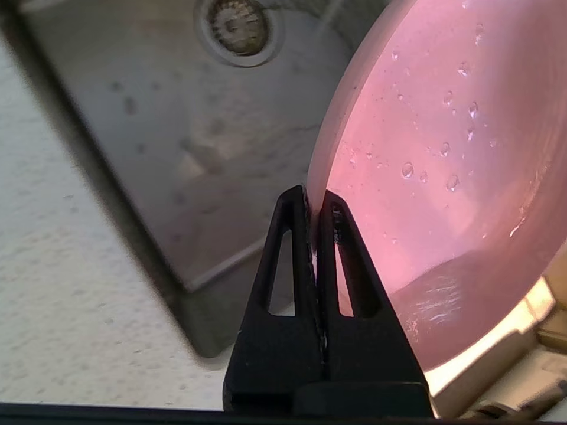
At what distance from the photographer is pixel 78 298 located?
24.1 cm

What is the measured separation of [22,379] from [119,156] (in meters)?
0.268

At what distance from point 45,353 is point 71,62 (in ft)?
1.058

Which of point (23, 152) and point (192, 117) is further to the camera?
point (192, 117)

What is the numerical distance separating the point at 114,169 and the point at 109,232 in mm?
208

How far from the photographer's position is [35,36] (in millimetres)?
401

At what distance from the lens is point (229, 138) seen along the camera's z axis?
1.597ft

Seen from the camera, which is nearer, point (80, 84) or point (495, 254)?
point (495, 254)

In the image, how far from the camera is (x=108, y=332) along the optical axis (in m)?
0.245

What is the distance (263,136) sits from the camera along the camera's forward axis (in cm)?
50.6

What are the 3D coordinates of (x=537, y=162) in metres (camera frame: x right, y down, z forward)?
(0.149, -0.029, 0.229)

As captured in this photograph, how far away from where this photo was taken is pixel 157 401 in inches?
9.80

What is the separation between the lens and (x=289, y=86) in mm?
522

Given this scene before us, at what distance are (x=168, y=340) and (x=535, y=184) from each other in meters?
0.252

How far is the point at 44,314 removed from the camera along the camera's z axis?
234 mm

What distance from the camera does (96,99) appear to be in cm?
42.1

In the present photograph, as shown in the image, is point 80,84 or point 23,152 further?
point 80,84

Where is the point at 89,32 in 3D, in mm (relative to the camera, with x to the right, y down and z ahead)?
(-219, -203, 421)

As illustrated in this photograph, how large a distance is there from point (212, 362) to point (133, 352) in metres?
0.054

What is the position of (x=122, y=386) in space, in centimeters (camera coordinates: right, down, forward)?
(-10.6, 11.4, 24.3)

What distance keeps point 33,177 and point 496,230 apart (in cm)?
29.0
